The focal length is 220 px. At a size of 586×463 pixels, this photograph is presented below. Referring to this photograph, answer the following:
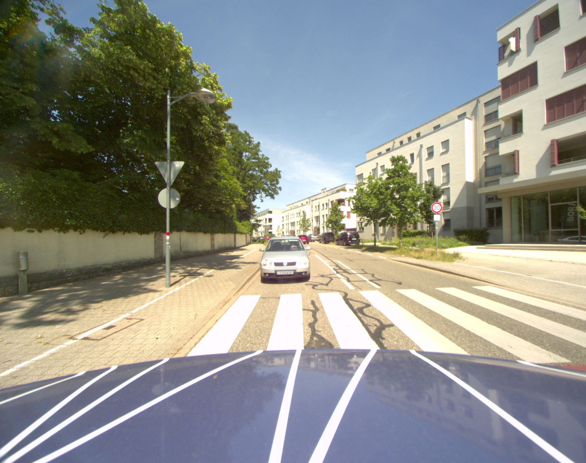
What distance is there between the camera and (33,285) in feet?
20.2

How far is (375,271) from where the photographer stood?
354 inches

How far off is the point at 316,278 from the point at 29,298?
807 centimetres

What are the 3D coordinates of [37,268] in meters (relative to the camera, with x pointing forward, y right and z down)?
(6.28, -7.05, 1.05)

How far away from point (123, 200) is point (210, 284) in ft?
16.6

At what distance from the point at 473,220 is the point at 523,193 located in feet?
33.8

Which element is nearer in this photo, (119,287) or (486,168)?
(119,287)

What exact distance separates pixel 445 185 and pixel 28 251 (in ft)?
108

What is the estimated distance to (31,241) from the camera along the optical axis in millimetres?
6217

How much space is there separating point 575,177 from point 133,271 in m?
23.2

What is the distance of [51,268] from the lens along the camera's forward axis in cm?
660

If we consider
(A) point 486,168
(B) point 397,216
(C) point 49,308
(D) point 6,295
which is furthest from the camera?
(A) point 486,168

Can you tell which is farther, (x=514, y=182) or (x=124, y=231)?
(x=514, y=182)

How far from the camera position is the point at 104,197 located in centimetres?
783

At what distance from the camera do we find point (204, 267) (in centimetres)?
1040

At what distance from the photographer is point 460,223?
24593 millimetres

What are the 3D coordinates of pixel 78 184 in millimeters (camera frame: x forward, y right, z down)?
(7268, -6774, -1460)

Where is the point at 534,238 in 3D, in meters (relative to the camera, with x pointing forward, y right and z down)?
(30.02, 34.03, 1.07)

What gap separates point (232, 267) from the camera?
1052cm

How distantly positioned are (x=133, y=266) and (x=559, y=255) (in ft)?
65.8

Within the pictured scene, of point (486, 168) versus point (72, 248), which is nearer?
point (72, 248)

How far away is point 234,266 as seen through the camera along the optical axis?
434 inches

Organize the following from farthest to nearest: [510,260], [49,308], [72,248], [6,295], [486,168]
[486,168]
[510,260]
[72,248]
[6,295]
[49,308]
